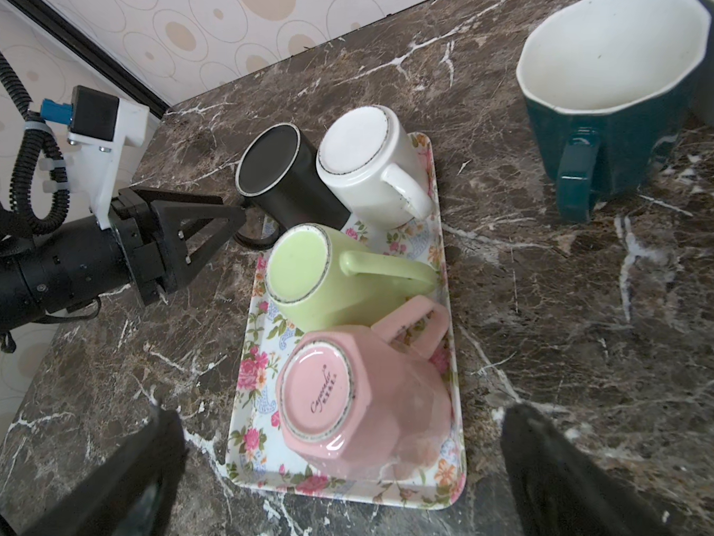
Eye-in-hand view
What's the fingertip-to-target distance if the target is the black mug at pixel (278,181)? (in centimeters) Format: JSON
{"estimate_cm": 23.8}
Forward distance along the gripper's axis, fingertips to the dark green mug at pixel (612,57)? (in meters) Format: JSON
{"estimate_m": 0.190}
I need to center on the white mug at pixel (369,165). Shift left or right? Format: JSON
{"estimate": "right"}
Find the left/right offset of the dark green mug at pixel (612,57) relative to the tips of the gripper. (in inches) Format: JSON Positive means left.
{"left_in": -6.8}
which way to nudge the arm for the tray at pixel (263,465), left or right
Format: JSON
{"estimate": "left"}
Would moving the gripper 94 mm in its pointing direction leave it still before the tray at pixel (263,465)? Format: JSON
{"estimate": true}
